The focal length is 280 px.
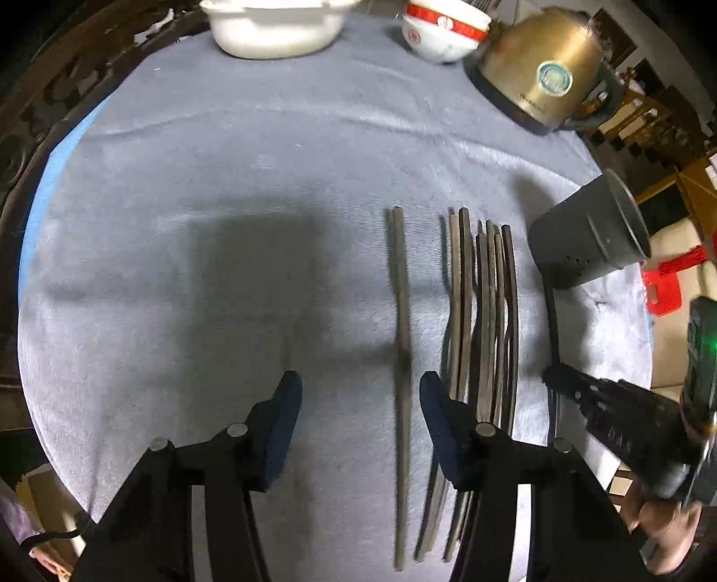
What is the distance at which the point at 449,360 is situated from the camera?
13.8 cm

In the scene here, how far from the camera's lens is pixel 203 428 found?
10.3cm

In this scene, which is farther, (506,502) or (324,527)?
(324,527)

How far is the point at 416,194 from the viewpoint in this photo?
158 mm

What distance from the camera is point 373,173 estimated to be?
15.5 cm

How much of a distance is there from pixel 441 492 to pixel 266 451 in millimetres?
105

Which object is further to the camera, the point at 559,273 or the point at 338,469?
the point at 559,273

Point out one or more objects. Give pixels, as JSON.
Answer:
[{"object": "white pot", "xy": [273, 27]}, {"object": "red-and-white bowl", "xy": [442, 32]}, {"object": "gold kettle", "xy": [544, 75]}]

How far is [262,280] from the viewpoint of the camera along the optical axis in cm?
12.5

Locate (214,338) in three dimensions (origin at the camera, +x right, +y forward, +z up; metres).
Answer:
(-0.065, 0.113, -0.014)

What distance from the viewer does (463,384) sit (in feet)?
0.444

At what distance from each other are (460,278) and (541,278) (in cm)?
8.4

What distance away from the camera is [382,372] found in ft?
0.422

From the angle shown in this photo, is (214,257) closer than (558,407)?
Yes

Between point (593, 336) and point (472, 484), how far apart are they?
0.211 m

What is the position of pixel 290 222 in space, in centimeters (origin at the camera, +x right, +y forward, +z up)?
(-3.5, 13.5, 4.4)

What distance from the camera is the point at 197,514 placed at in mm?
90
